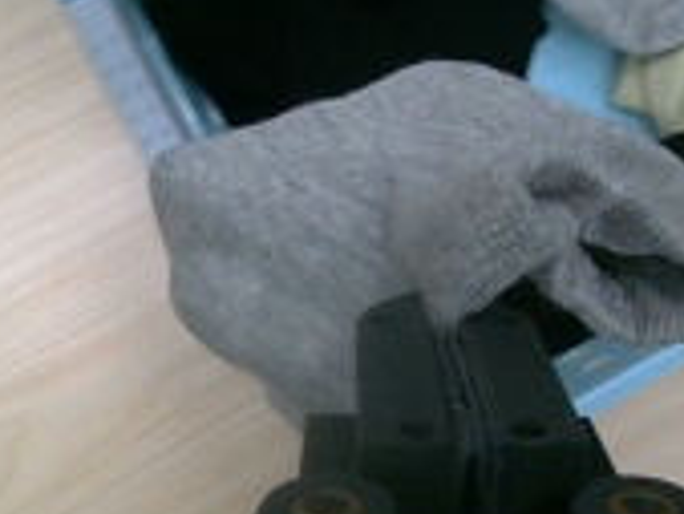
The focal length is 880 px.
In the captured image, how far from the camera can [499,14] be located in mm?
283

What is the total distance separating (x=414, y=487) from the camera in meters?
0.078

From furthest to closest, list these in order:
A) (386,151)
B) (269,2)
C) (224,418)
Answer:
(224,418) → (269,2) → (386,151)

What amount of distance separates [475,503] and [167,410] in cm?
22.0

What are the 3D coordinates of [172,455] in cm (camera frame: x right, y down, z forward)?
(-5.6, 6.6, 28.8)

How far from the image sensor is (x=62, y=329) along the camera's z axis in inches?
11.19

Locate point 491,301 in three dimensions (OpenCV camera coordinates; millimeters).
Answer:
(20, 6, 116)

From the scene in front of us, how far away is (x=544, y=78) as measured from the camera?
0.969ft

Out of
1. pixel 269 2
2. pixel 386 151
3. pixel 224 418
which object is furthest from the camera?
pixel 224 418

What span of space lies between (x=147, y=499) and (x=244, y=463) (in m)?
0.034

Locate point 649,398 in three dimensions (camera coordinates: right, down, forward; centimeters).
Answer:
(10.7, 5.0, 30.2)

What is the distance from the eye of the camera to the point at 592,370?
229 millimetres

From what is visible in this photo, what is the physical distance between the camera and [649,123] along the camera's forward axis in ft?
0.977

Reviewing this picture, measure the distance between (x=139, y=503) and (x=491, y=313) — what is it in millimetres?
208

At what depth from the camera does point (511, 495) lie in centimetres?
7.8

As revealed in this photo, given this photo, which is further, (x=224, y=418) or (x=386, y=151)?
(x=224, y=418)

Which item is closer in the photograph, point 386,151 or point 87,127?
point 386,151

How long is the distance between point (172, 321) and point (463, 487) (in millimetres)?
218

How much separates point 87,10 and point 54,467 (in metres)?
0.153

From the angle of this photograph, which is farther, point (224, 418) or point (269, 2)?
point (224, 418)

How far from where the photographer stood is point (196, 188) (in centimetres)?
13.8

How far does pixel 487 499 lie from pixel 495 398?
11 mm

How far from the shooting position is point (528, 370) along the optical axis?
0.092 meters
